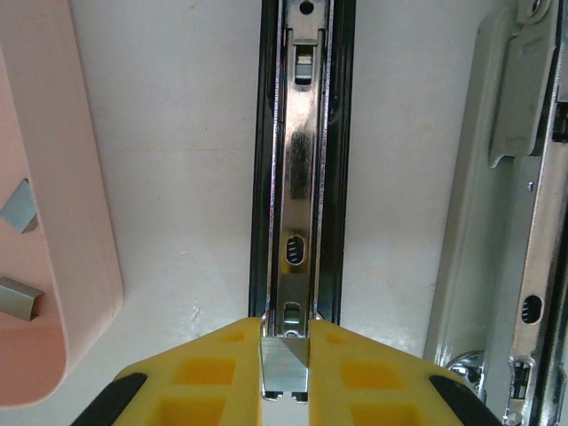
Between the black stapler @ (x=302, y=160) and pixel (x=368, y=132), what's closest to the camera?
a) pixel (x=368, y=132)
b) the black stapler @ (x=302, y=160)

b

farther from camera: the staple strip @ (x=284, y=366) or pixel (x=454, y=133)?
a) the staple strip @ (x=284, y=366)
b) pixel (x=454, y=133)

b

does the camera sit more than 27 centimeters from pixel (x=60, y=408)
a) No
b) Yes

a

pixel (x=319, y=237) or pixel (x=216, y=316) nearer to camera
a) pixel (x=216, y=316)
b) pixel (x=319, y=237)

b

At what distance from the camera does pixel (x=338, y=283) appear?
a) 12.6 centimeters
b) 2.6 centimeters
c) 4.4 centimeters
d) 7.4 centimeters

a

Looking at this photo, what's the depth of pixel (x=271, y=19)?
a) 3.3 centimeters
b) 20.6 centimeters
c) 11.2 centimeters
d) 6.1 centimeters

c

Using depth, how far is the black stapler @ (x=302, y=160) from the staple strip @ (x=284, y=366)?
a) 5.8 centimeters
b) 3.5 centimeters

a

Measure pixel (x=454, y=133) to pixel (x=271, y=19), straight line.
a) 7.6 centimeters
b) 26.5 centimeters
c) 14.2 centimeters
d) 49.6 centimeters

a

